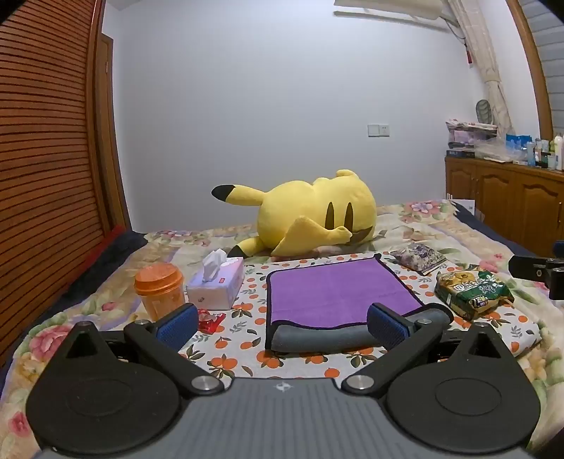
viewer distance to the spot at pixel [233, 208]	1.875 metres
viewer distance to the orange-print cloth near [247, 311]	0.506 metres
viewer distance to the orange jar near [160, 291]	0.352 metres
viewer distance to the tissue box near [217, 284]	0.504 metres
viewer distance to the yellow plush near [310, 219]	0.708 metres
